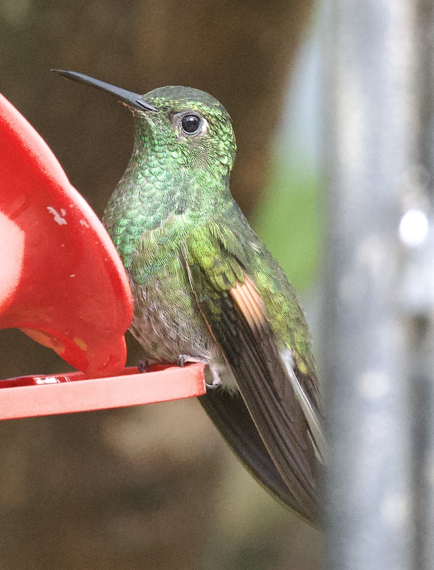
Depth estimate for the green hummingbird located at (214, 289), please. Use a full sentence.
The z-distance from the camera to the green hummingbird located at (214, 289) is 17.0 centimeters.
